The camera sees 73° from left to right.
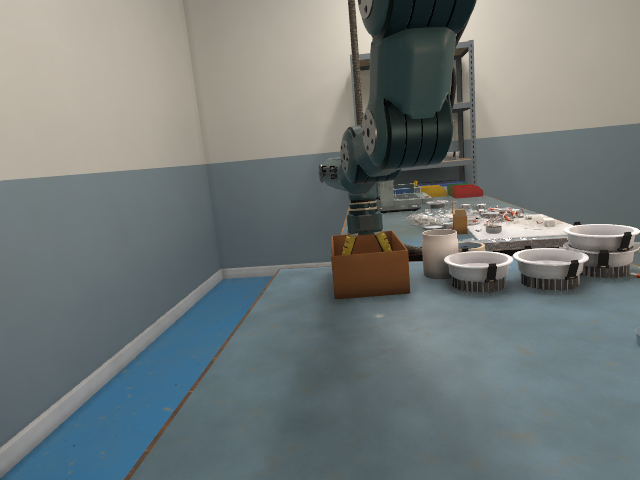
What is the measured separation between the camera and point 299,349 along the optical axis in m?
0.739

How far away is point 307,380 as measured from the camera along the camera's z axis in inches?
24.96

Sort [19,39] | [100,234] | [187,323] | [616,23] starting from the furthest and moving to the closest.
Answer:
[616,23], [187,323], [100,234], [19,39]

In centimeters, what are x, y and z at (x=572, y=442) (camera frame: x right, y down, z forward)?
(26.6, 21.4, 45.7)

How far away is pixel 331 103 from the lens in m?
3.769

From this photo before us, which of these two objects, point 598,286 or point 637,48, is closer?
point 598,286

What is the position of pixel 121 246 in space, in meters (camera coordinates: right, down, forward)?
(-1.171, 0.038, 2.555)

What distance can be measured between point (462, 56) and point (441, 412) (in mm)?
3557

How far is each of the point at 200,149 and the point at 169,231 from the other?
3.393 ft

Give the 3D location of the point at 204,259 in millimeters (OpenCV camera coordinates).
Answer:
(-1014, 171, 3802)

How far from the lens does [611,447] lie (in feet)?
1.458

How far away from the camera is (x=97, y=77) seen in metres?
2.437

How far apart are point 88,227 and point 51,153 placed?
415 millimetres

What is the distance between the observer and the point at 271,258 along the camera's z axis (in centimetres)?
410.6

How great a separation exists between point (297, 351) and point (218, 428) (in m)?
0.218

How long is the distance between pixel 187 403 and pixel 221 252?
3.625 meters

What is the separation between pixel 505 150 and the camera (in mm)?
3701

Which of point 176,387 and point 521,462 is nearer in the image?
point 521,462

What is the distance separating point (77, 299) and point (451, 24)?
7.277 feet

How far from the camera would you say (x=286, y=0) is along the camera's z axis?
364.0cm

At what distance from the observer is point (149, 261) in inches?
112.71

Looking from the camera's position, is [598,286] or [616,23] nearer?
[598,286]

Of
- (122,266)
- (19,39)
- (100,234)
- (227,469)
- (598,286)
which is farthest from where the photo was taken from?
(122,266)
